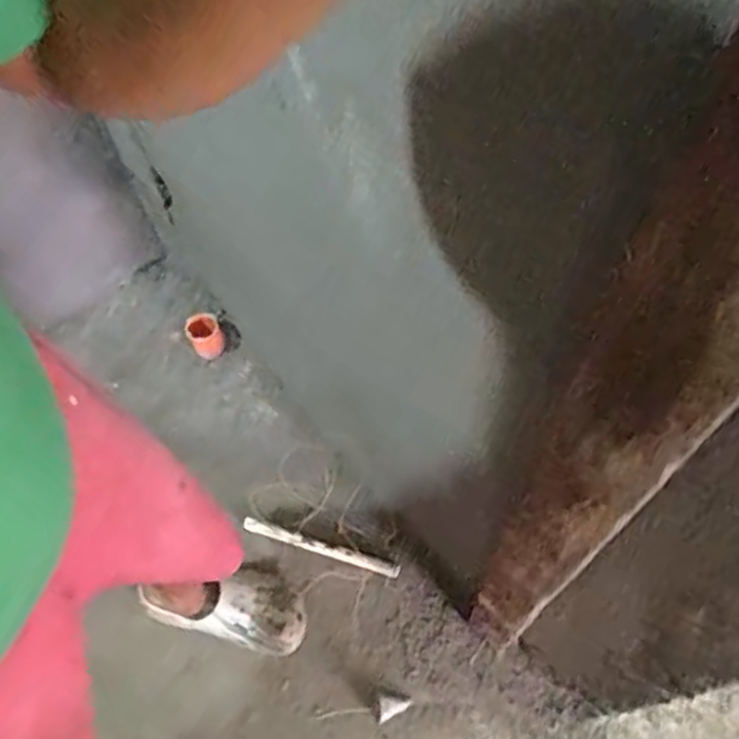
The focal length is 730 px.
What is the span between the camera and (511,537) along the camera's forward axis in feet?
2.430

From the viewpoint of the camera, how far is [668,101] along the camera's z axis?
32.1 cm

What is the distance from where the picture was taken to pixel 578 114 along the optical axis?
0.363 meters

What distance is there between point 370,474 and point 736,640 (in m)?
0.862

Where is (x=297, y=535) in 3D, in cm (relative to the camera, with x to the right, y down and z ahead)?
(-13.1, 30.1, 133.4)

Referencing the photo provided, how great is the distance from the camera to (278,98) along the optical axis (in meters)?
0.650

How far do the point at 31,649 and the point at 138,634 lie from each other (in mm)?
785

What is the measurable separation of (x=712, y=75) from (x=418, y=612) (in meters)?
1.119

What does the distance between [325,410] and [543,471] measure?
3.006ft

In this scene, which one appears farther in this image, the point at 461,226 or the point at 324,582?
the point at 324,582

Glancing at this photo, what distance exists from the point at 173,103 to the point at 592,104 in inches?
7.75

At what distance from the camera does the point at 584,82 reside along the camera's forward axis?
0.346 m

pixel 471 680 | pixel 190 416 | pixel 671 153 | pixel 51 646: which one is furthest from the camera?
pixel 190 416

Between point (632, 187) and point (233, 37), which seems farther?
point (632, 187)

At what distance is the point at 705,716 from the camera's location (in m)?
1.185

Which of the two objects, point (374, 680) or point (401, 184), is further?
point (374, 680)

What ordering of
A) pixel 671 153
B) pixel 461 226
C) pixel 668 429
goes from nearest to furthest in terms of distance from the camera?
1. pixel 671 153
2. pixel 668 429
3. pixel 461 226

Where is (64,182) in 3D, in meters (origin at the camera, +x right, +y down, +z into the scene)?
(-0.617, -0.378, 1.469)

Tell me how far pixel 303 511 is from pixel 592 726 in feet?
1.977

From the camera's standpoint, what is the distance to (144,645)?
4.214 ft

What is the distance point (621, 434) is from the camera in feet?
1.414

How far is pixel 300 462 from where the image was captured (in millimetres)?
1421

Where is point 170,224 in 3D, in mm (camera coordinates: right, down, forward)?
(-393, -287, 1437)
